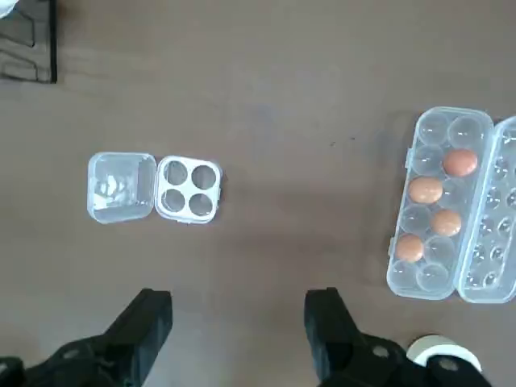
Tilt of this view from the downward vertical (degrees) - 10°
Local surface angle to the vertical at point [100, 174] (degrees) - 2°
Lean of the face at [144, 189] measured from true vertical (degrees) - 85°
